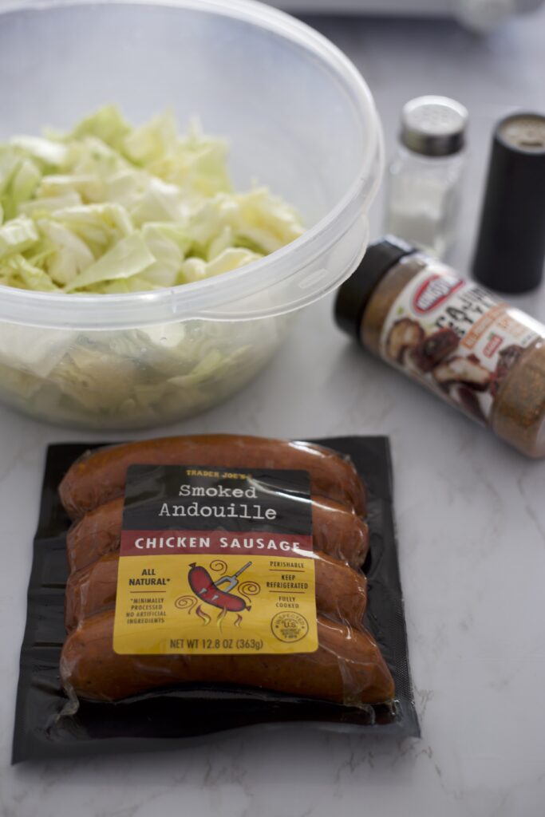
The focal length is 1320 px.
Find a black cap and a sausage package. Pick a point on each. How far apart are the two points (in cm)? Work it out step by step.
Black cap: at (367, 282), depth ≈ 68.9 cm
Sausage package: at (212, 594), depth ≈ 58.2 cm
Difference across the image ≈ 16.6 cm
Depth difference = 68.9 - 58.2 = 10.7 cm
Distance = √(difference across the image² + depth difference²) = √(16.6² + 10.7²) = 19.7 cm
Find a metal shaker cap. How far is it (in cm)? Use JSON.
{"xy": [434, 126], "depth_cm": 73.1}
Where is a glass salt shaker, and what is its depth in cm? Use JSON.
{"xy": [428, 173], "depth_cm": 75.9}
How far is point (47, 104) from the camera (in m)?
0.788
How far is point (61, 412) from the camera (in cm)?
66.9
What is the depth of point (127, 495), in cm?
61.3
